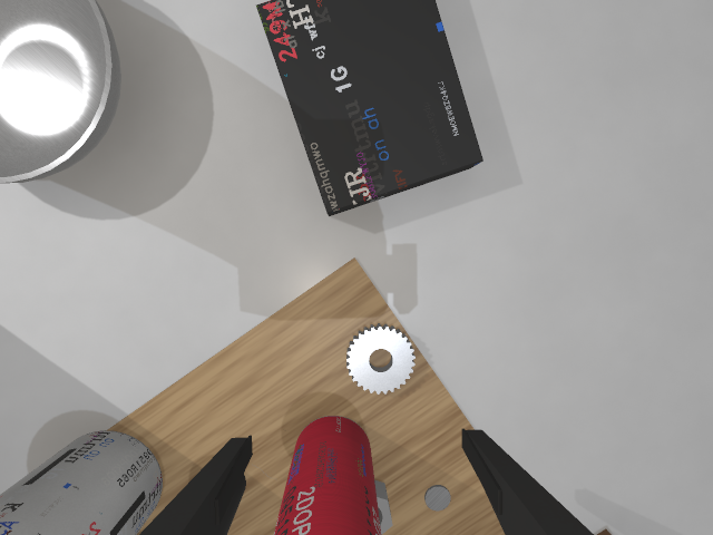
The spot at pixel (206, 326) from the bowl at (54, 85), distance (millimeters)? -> 181
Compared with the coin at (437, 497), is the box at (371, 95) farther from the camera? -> no
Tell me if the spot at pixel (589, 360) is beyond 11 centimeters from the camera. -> yes
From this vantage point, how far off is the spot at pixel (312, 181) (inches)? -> 9.2
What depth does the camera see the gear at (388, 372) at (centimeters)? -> 23.4
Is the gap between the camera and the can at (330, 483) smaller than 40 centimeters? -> yes
